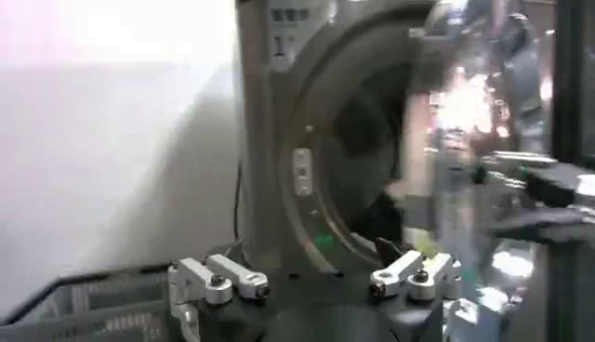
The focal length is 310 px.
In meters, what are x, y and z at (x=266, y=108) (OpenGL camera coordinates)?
(-0.059, 0.124, -0.570)

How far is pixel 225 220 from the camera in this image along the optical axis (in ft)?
4.78

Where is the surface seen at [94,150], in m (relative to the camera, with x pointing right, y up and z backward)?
(-0.877, 0.107, -1.309)

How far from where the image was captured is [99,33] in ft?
4.18

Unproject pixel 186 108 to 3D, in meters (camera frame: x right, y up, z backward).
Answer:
(-0.505, 0.301, -1.381)

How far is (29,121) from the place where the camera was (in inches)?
48.92

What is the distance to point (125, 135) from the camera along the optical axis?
1.33 metres

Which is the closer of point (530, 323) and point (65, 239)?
point (530, 323)

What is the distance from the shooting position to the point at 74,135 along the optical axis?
128.7 cm

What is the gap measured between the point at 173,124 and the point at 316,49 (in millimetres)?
1017

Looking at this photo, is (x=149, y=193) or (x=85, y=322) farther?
(x=149, y=193)

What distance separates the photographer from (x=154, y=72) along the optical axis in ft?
4.38

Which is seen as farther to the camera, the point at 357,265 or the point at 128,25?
the point at 128,25

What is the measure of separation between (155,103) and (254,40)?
0.96 metres

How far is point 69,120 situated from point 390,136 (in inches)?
52.06

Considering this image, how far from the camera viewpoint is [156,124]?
4.453ft

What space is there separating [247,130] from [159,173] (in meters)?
0.94

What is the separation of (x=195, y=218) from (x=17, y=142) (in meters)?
0.77

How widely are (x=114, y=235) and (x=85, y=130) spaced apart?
1.546ft

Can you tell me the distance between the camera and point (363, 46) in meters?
0.56

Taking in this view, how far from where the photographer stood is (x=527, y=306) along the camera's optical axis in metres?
0.71
